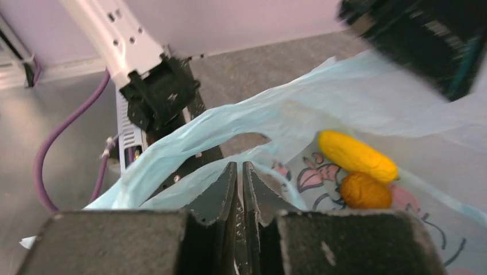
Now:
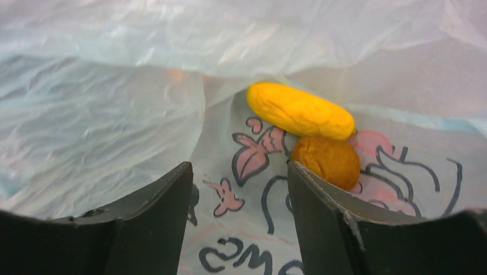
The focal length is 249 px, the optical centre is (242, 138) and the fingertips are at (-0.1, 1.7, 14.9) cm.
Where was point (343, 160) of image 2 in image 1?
[378, 195]
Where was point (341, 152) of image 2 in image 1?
[379, 190]
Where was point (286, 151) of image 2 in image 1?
[336, 183]
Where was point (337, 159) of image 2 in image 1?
[374, 193]
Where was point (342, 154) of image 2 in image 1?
[379, 191]
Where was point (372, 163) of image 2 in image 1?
[400, 210]
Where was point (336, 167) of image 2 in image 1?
[371, 197]
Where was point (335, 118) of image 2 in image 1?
[383, 165]
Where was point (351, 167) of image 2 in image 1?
[382, 202]
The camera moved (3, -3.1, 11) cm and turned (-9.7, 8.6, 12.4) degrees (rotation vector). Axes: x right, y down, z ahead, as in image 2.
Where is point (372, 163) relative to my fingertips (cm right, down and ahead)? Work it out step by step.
In image 1: (400, 210)
Lens distortion: small
Without the rotation = (400, 210) rotated by (9.7, -8.6, -12.4) degrees = (355, 135)
Shift in y = 135 - 163 = -28 px
Pixels from centre = 135 - 138 = -3 px
Depth = (focal length * move down - pixels from centre * move ahead) / shift = (249 * (-3.1) - (-3) * 11) / (-28) = (-771.9 - (-33)) / (-28) = -738.9 / (-28) = 26.4 cm
Right of the camera = (x - centre x) * depth / focal length = (372 - 242) * 26.4 / 249 = 13.8 cm
Down from the camera = (y - centre y) * depth / focal length = (163 - 138) * 26.4 / 249 = 2.7 cm
From the fingertips = (right, down, depth) - fingertips = (13.8, 2.7, 26.4) - (-0.1, 1.7, 14.9) = (13.9, 1.0, 11.5) cm
Between the fingers? no
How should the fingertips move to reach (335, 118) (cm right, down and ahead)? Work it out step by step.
In image 1: (383, 165)
Lens distortion: too large to triangulate
Estimated depth ~ 25.8 cm
Right of the camera = (x - centre x) * depth / focal length = (335 - 242) * 25.8 / 249 = 9.6 cm
Down from the camera = (y - centre y) * depth / focal length = (118 - 138) * 25.8 / 249 = -2.1 cm
From the fingertips = (right, down, depth) - fingertips = (9.6, -2.1, 25.8) - (-0.1, 1.7, 14.9) = (9.7, -3.8, 10.9) cm
Between the fingers? no
